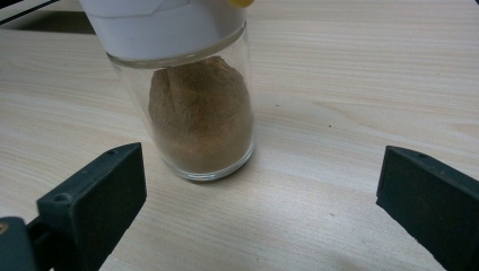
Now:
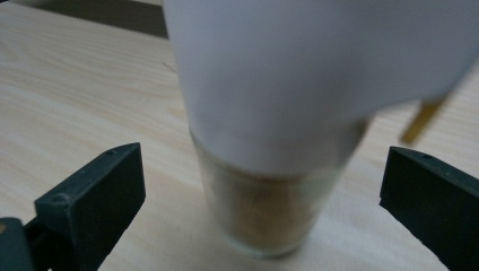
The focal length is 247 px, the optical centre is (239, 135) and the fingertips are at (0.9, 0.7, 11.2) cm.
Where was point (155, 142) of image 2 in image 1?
[121, 115]
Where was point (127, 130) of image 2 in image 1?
[97, 110]
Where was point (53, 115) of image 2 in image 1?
[34, 109]
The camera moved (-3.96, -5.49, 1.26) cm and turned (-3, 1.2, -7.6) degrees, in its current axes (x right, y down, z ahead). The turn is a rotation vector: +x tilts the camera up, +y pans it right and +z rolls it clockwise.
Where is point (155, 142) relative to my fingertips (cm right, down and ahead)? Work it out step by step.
In image 1: (121, 115)
Lens distortion: small
Without the rotation = (121, 115) rotated by (3, -1.2, 7.6) degrees = (118, 86)
Parallax in y = 86 - 142 = -56 px
Pixels from centre = 86 - 135 = -49 px
Depth = (focal length · move down - pixels from centre · move ahead) / parallax = (247 · (-5.49) - (-49) · 1.26) / (-56) = (-1356.03 - (-61.74)) / (-56) = -1294.29 / (-56) = 23.1 cm
Right of the camera = (x - centre x) · depth / focal length = (155 - 239) · 23.1 / 247 = -7.9 cm
Down from the camera = (y - centre y) · depth / focal length = (142 - 135) · 23.1 / 247 = 0.7 cm
From the fingertips = (right, down, depth) - fingertips = (-7.9, 0.7, 23.1) - (0.9, 0.7, 11.2) = (-8.8, 0.0, 11.9) cm
Between the fingers? no
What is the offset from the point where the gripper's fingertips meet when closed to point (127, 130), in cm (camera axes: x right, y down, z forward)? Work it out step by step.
In image 1: (97, 110)
Lens distortion: small
Without the rotation = (97, 110) rotated by (3, -1.2, 7.6) degrees = (94, 77)
Parallax in y = 77 - 130 = -53 px
Pixels from centre = 77 - 135 = -58 px
Depth = (focal length · move down - pixels from centre · move ahead) / parallax = (247 · (-5.49) - (-58) · 1.26) / (-53) = (-1356.03 - (-73.08)) / (-53) = -1282.95 / (-53) = 24.2 cm
Right of the camera = (x - centre x) · depth / focal length = (127 - 239) · 24.2 / 247 = -11.0 cm
Down from the camera = (y - centre y) · depth / focal length = (130 - 135) · 24.2 / 247 = -0.5 cm
From the fingertips = (right, down, depth) - fingertips = (-11.0, -0.5, 24.2) - (0.9, 0.7, 11.2) = (-11.9, -1.2, 13.0) cm
Between the fingers? no
